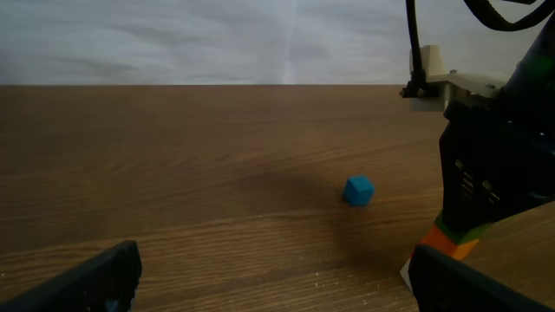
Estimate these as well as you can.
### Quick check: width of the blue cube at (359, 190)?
It's about 0.039 meters across.

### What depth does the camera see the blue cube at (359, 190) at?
Its depth is about 0.353 meters.

